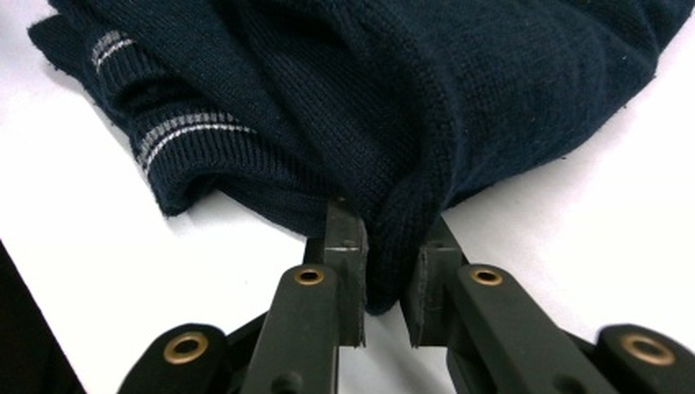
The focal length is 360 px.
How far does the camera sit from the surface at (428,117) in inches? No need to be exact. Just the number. 3
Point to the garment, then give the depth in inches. (394,107), 3 inches
